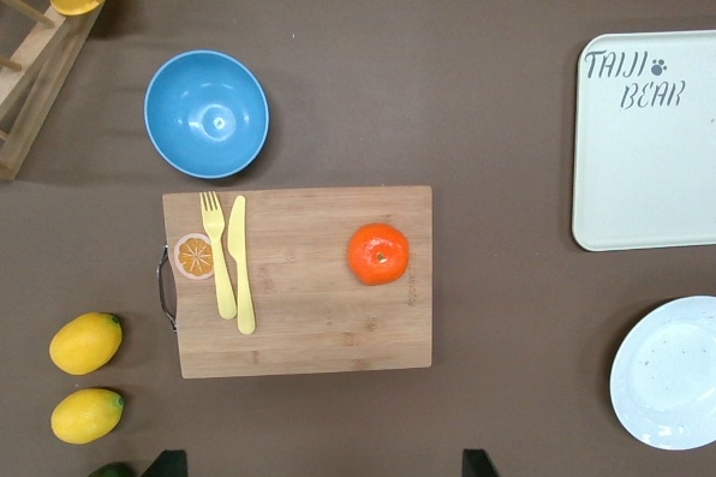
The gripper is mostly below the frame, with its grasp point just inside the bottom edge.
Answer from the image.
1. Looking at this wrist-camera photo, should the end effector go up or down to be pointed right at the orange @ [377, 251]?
up
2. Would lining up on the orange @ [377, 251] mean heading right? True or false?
true
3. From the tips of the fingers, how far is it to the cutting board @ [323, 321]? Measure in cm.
44.3
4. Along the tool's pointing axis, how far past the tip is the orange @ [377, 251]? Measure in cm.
38.0
